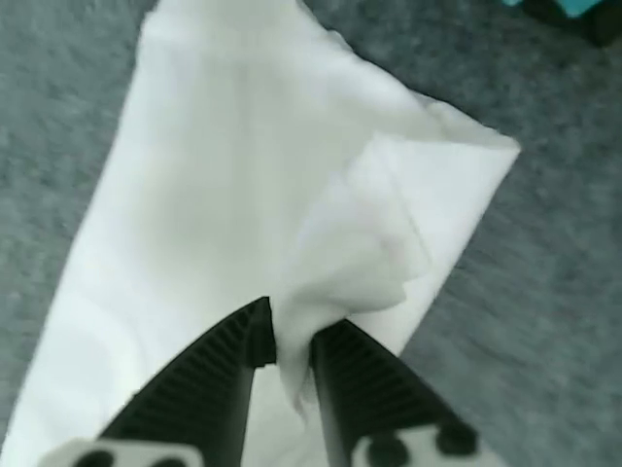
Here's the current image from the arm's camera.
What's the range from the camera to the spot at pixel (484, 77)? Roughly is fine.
15 cm

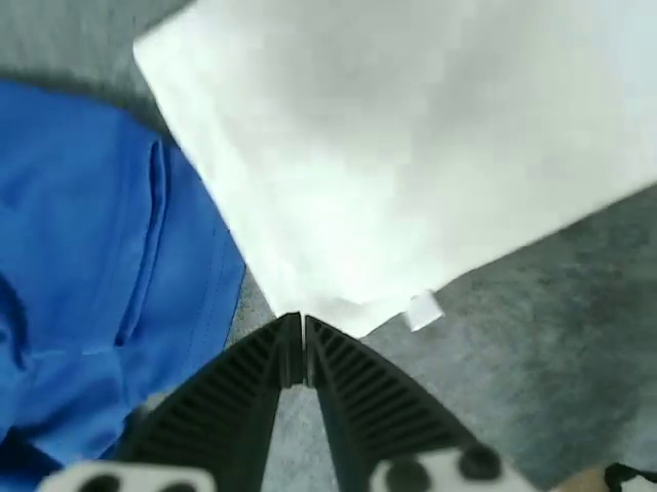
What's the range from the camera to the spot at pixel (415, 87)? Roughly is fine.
18 cm

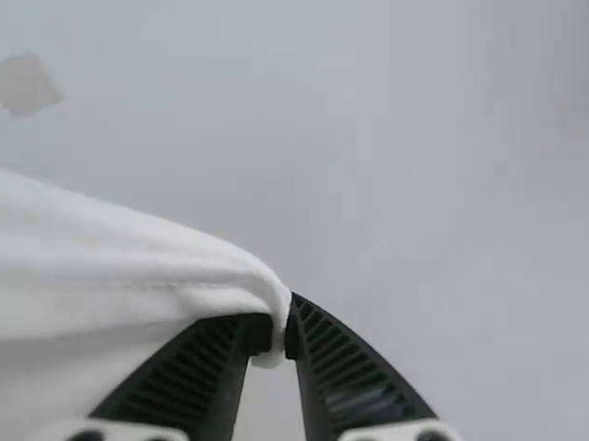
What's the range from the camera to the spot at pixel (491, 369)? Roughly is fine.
50 cm

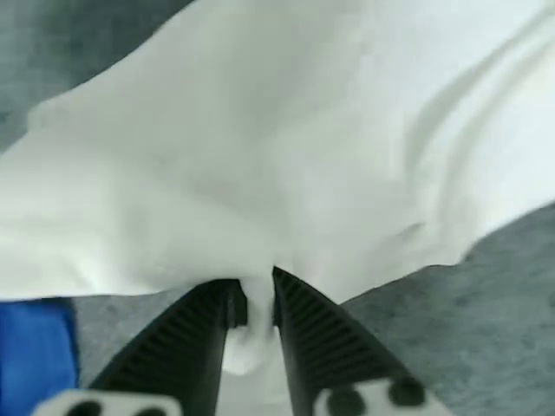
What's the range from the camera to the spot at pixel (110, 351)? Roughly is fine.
21 cm

